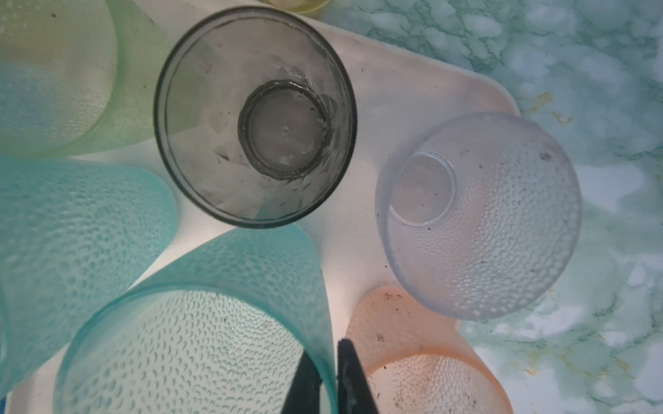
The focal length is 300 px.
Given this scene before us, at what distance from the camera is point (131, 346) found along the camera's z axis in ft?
0.316

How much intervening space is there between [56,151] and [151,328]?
0.068 meters

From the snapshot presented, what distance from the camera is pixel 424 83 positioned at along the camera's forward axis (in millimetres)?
174

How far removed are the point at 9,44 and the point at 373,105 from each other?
0.158 meters

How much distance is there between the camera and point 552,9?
17.1 centimetres

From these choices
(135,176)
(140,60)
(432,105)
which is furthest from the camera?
(432,105)

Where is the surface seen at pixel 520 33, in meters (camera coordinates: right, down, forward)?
(0.113, -0.098, 0.174)

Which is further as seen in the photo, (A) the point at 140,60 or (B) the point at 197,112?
(B) the point at 197,112

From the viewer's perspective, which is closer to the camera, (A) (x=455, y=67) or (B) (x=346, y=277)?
(A) (x=455, y=67)

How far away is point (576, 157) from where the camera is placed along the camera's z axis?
0.188 metres

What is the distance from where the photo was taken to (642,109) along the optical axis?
0.183 meters

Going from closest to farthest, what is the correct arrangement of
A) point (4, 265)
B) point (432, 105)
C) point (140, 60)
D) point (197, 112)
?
point (4, 265)
point (140, 60)
point (197, 112)
point (432, 105)

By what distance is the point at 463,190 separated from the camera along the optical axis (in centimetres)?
17.9

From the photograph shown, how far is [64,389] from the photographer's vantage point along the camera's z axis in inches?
3.19

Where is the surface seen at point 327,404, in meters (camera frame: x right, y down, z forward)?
(-0.001, 0.044, 0.074)

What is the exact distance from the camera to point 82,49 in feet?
0.318

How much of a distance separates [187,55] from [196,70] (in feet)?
0.033

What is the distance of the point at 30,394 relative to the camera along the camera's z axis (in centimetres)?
20.9

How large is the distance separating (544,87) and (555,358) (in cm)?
17.2

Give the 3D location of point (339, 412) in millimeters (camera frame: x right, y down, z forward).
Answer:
(2, 44, 70)

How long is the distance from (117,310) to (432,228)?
0.522 feet

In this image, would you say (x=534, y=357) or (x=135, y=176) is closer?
(x=135, y=176)

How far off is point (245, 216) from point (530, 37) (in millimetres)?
192
